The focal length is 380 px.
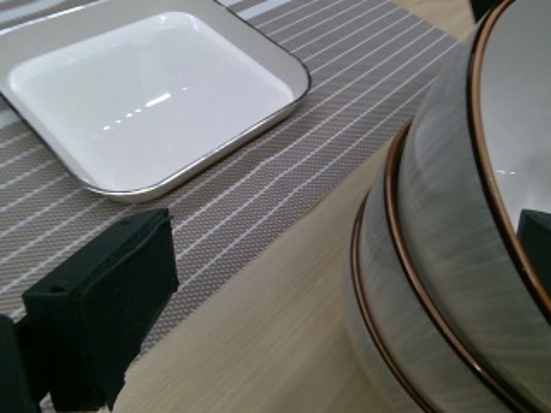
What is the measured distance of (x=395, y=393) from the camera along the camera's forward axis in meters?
0.11

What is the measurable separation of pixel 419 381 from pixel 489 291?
0.04m

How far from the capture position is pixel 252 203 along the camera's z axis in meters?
0.20

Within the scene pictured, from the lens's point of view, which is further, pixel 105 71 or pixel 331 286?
pixel 105 71

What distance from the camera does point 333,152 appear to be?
23.0 centimetres

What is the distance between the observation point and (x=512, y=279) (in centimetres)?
5.8

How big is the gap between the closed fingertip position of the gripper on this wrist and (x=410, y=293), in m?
0.03

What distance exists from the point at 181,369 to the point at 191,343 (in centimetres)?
1.1

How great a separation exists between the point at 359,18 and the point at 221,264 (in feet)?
0.83

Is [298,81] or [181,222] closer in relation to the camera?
[181,222]

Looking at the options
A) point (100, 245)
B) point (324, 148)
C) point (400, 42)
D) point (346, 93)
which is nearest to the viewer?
point (100, 245)

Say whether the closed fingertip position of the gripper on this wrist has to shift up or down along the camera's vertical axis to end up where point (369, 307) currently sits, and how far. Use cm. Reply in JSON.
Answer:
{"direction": "down", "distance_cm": 2.2}

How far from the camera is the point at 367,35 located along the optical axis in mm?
304

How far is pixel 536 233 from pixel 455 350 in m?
0.03

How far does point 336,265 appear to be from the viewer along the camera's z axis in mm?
189

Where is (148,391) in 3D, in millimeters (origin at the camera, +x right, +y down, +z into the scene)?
(-50, 74, 153)

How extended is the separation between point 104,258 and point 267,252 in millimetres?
122

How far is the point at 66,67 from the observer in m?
0.25

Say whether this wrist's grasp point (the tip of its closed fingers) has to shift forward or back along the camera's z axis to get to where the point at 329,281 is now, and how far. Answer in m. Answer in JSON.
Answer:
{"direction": "forward", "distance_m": 0.072}

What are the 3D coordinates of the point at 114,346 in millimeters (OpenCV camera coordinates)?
(-30, 26, 72)

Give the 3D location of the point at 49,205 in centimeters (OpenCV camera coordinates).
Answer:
(-11.2, 0.0, 19.4)

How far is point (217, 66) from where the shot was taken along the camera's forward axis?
0.858ft

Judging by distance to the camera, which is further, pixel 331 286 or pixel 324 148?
pixel 324 148

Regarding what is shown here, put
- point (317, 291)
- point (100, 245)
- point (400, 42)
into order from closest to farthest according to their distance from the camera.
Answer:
point (100, 245), point (317, 291), point (400, 42)

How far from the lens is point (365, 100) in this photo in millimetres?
259

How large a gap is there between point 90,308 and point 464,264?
0.07m

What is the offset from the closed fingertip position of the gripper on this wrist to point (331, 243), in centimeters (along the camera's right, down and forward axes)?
(1.0, 1.2, 8.3)
